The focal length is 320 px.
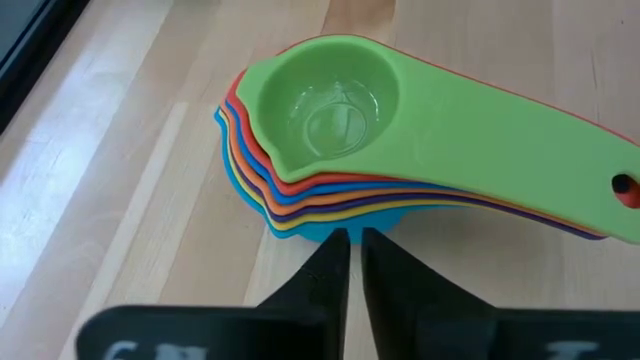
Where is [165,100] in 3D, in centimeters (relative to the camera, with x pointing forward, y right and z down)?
(22.9, -11.2, -5.9)

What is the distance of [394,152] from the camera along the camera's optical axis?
9.7 cm

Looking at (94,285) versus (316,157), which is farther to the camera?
(94,285)

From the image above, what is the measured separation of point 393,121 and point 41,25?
336 mm

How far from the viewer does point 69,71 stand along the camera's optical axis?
0.874 ft

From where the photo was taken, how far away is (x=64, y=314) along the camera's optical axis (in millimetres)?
177

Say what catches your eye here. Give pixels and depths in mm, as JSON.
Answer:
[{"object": "measuring cups", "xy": [401, 130], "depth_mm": 100}]

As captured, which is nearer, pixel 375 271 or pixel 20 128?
pixel 375 271

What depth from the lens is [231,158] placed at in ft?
0.43

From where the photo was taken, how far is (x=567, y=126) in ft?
0.32

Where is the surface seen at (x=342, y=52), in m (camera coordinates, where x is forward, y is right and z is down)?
(0.120, 0.007, -0.049)

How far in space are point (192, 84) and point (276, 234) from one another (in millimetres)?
156

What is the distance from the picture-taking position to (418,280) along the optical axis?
0.226 feet

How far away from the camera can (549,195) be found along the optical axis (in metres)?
0.09

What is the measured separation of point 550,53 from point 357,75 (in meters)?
0.13

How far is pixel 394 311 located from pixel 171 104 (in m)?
0.21

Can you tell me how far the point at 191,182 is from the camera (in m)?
0.20

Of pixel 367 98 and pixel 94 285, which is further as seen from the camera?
pixel 94 285
